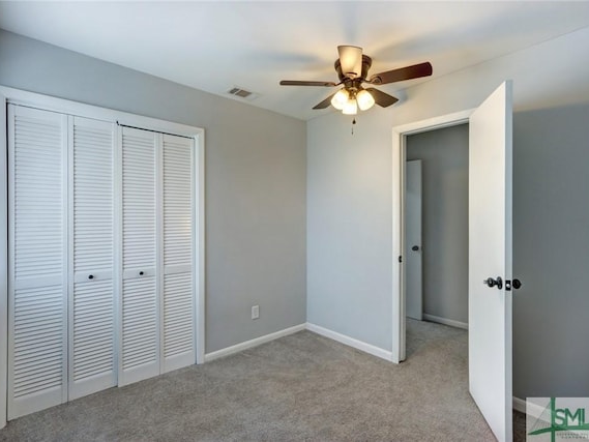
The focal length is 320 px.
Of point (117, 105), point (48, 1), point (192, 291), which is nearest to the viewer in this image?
point (48, 1)

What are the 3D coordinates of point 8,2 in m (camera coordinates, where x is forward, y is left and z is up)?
(1.75, 1.52, 1.16)

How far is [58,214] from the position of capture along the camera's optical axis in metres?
2.21

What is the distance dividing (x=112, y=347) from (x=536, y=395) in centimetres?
297

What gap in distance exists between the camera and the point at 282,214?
11.6ft

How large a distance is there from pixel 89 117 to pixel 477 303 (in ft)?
9.79

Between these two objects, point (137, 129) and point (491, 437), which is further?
point (137, 129)

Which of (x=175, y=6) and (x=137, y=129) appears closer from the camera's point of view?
(x=175, y=6)

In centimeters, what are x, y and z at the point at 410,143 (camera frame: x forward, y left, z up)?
(416, -150, 101)

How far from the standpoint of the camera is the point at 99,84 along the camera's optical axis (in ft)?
7.78

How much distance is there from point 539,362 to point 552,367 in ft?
0.22

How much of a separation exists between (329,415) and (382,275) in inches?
51.7

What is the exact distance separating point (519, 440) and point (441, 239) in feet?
7.88

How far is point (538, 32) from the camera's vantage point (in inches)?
76.7

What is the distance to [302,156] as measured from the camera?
3.71 metres

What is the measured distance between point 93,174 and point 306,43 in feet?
5.72

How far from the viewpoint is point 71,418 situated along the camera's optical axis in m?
2.11

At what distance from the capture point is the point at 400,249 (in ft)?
9.35

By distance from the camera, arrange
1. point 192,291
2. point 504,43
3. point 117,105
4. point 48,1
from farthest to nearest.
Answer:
point 192,291
point 117,105
point 504,43
point 48,1

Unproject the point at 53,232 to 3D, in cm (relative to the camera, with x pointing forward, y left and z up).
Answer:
(220, 161, -8)

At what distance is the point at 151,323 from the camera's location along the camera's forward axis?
2.65m

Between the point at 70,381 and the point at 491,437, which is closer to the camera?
the point at 491,437

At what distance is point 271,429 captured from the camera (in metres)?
2.00
